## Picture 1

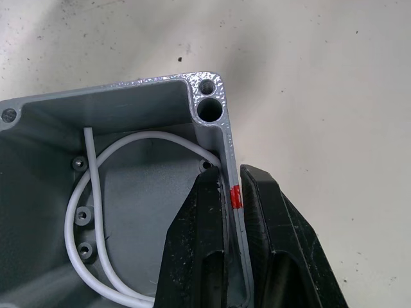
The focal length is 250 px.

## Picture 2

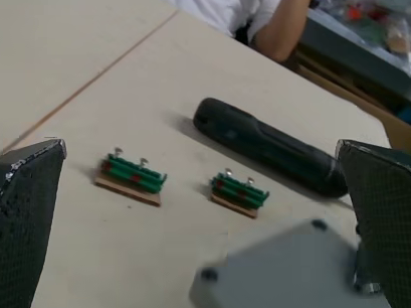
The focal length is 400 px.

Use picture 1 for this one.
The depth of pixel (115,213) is 0.114 m.
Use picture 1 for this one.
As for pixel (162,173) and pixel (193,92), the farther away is pixel (162,173).
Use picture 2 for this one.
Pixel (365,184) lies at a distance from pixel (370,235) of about 0.011 m.
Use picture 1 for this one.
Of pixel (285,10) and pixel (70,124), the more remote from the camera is pixel (285,10).
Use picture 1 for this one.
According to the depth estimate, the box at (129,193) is 0.115 m from the camera.
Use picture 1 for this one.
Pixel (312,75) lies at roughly 0.125 m from the camera.
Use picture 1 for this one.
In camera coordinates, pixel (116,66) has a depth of 0.129 m.
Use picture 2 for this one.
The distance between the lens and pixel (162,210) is 0.301 m.
